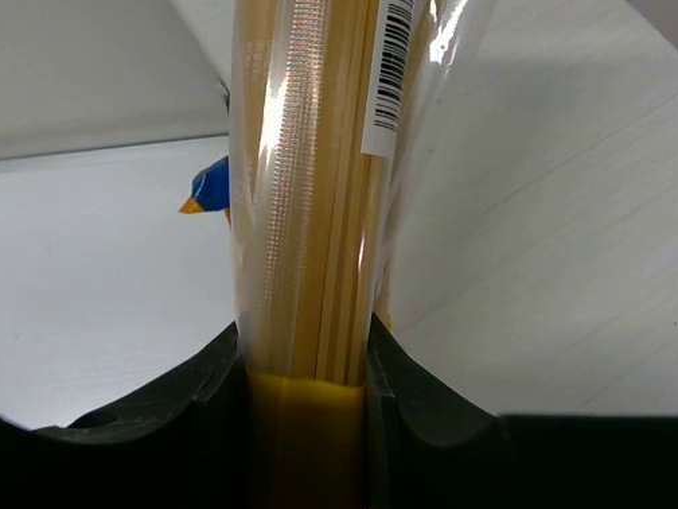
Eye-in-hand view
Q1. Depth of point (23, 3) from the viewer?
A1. about 445 mm

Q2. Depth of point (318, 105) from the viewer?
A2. about 109 mm

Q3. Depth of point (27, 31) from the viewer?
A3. about 476 mm

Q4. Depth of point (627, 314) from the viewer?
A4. about 223 mm

